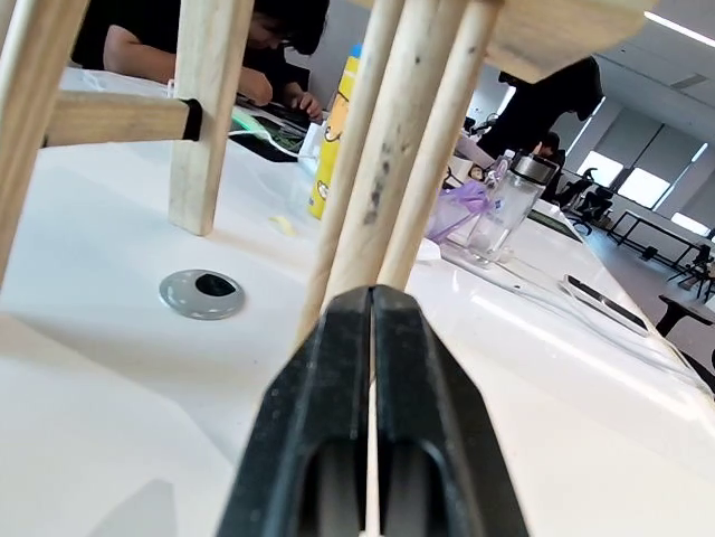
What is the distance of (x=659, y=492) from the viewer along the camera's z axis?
27.4 centimetres

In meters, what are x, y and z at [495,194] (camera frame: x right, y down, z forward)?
(0.218, -0.150, 0.557)

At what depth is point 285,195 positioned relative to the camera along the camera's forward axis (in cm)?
50.8

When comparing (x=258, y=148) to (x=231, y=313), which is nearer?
(x=231, y=313)

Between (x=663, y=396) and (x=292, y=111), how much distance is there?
1.084 m

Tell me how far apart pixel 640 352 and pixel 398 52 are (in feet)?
2.042

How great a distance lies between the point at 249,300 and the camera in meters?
0.277

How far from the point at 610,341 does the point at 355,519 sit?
602 millimetres

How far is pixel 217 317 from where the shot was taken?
0.807 ft

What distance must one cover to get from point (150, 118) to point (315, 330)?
19.9 cm

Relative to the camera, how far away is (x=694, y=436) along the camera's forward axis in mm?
376

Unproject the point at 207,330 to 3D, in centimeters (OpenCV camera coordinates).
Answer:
(-10.7, 3.1, 23.3)

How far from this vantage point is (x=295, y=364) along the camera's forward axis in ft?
0.220

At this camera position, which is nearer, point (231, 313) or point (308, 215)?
point (231, 313)

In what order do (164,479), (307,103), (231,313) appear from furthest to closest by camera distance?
1. (307,103)
2. (231,313)
3. (164,479)

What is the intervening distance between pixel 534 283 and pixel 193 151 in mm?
581

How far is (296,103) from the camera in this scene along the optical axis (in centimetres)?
104.5

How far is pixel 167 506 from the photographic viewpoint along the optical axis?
144 millimetres

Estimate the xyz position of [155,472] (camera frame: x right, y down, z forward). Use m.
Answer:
(-0.093, 0.084, 0.153)

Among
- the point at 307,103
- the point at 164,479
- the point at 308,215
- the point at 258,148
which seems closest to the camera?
the point at 164,479

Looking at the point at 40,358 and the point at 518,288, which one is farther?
the point at 518,288

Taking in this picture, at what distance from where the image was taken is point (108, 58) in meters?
0.738

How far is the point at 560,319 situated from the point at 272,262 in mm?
439
